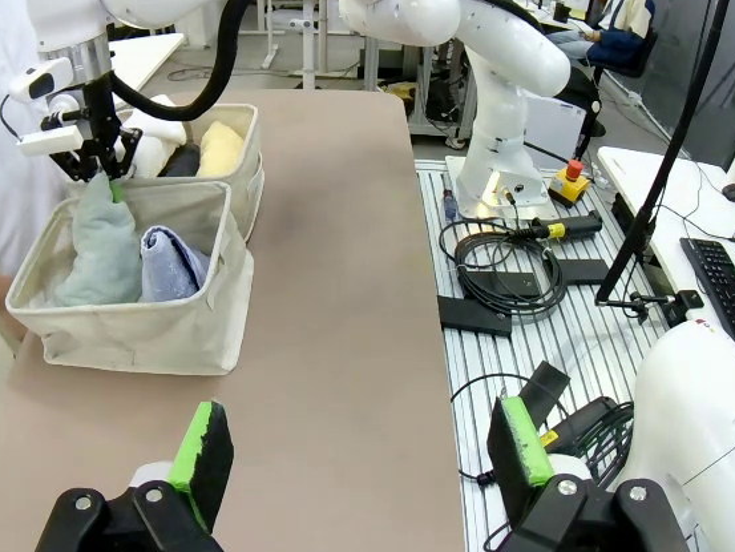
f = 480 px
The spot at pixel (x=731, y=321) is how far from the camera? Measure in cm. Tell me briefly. It's about 75.8 centimetres away.
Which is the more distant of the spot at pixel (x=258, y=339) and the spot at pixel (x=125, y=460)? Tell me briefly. The spot at pixel (x=258, y=339) is further away.
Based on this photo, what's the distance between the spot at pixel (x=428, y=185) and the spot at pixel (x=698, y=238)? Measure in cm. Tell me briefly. Roughly 65.9 centimetres.
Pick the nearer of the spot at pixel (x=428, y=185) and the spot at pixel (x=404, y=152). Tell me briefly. Should be the spot at pixel (x=404, y=152).
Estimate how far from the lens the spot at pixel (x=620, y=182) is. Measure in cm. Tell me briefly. The camera is 109.7 centimetres from the spot at pixel (x=620, y=182).
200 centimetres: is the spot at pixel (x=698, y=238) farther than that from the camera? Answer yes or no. no
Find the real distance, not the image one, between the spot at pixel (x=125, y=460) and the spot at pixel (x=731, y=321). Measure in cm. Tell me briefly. About 104.4 centimetres apart.
